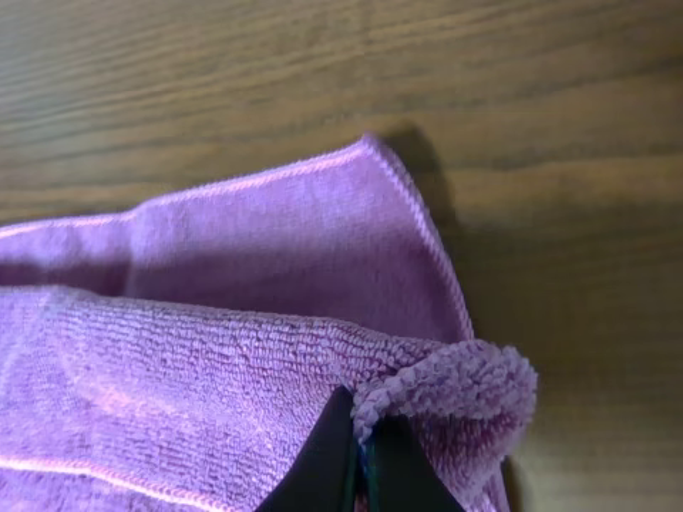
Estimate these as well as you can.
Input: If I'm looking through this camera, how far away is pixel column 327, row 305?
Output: 164 millimeters
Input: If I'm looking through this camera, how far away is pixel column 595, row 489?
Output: 130 millimeters
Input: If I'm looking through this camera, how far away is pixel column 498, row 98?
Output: 164 millimeters
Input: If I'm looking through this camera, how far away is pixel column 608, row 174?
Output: 146 millimeters
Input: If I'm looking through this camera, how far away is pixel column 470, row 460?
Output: 91 millimeters
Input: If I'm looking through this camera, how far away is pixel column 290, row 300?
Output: 171 millimeters
